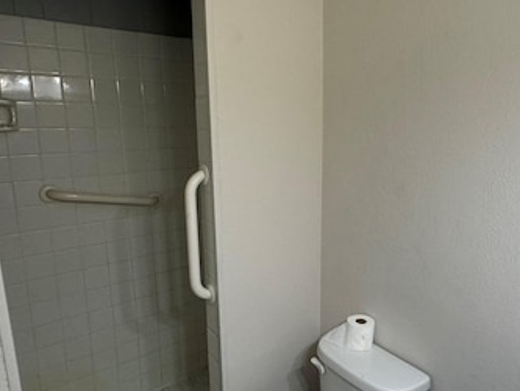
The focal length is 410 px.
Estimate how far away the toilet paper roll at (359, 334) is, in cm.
137.1
